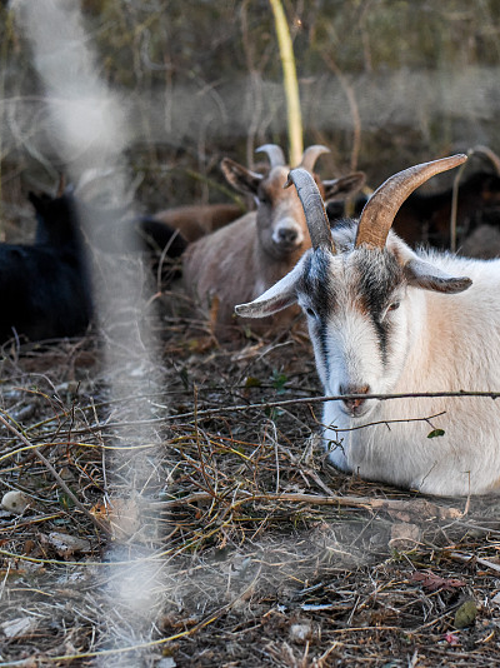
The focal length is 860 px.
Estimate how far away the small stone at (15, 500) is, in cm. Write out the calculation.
Opposite edges: (0, 502), (30, 502)
Real span: about 11.3 cm
Apparent span = 30 - 0 = 30 px
Depth = focal length * real span / apparent span = 860 * 11.3 / 30 = 323.9 cm
